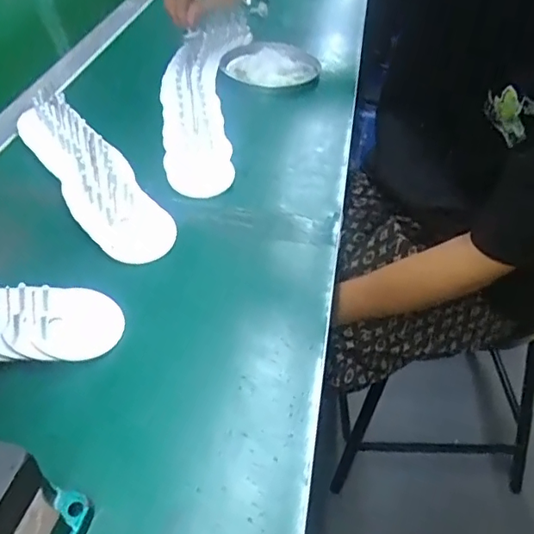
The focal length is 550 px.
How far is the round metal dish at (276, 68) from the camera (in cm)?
72.7
